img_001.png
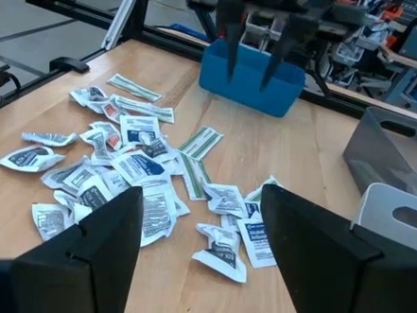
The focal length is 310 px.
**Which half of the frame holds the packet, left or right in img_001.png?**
left

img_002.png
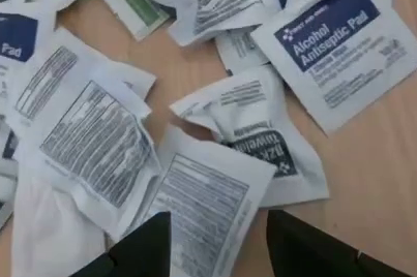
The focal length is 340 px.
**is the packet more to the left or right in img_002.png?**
right

